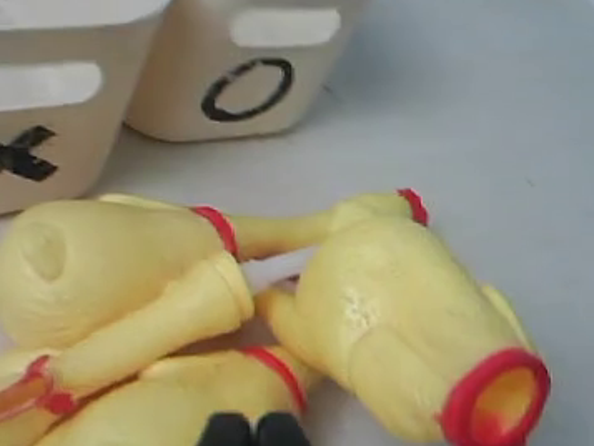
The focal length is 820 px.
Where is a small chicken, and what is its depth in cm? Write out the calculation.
Position in the image: (388, 315)
Edges: (314, 253), (531, 429)
Size in the image = sqrt((531 - 314)**2 + (429 - 253)**2) = 279 px
Physical size ~ 12.0 cm
Distance = focal length * physical size / size in the image = 820 * 12.0 / 279 = 35.3 cm
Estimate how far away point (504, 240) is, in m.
0.614
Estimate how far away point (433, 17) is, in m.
0.815
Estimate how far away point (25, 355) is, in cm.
39.1
